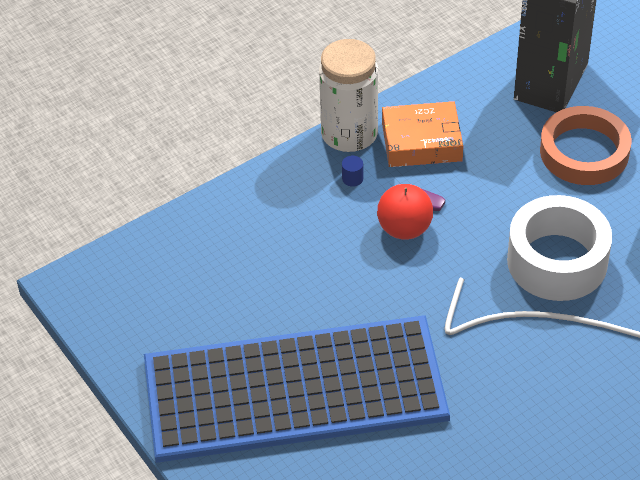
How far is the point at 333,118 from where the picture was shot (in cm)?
195.8

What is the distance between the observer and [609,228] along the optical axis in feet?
6.08

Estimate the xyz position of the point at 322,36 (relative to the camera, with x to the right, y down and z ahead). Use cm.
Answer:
(0.5, -38.6, 326.1)

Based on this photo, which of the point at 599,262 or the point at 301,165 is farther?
the point at 301,165

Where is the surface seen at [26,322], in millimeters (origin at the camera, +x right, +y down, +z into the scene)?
(-484, 136, 2838)

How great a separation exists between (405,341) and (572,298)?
19.3 centimetres

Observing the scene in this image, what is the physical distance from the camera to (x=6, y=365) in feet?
9.13

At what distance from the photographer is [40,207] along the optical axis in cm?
300.0

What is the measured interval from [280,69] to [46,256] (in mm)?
592

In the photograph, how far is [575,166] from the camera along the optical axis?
6.383ft

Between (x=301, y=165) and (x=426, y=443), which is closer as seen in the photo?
(x=426, y=443)

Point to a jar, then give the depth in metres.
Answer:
(348, 95), 1.922 metres

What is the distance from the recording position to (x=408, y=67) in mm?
3202

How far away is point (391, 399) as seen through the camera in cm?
175.9

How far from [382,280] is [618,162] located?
308 millimetres

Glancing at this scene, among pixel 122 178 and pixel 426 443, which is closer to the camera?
pixel 426 443

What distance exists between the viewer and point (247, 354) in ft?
5.89

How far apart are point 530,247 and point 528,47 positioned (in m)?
0.27
